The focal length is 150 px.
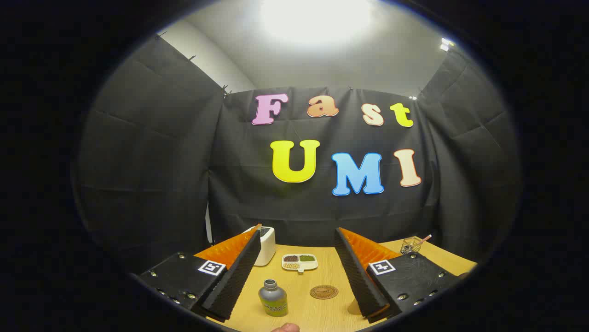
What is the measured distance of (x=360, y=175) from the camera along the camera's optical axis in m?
0.861

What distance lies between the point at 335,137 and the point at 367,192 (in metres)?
0.446

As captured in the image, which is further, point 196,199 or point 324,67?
point 324,67

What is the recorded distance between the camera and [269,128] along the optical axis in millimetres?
968

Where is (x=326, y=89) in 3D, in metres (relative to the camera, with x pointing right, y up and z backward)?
(0.221, 0.748, -1.019)

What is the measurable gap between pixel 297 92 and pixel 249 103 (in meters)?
0.389

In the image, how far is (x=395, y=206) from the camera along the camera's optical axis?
79.5 centimetres

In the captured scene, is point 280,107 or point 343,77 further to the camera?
point 343,77

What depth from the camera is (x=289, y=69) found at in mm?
1758

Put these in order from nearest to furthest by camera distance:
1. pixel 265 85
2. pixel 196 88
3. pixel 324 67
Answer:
pixel 196 88
pixel 324 67
pixel 265 85

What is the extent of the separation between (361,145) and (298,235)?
2.461ft

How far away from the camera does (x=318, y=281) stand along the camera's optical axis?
395mm

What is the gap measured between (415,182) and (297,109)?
1.023m

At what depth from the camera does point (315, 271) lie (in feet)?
1.530

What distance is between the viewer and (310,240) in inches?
31.34

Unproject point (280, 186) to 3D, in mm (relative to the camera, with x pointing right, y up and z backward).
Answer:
(-107, -98, -879)

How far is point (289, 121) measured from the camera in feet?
3.186

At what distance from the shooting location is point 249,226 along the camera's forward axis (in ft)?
2.742

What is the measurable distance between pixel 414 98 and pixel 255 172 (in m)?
1.619

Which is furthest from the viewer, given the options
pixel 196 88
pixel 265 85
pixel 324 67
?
pixel 265 85

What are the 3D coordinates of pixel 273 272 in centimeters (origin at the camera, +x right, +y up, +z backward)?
(-9.7, -44.5, -45.5)

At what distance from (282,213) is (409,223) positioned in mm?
854

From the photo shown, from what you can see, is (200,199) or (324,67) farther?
(324,67)
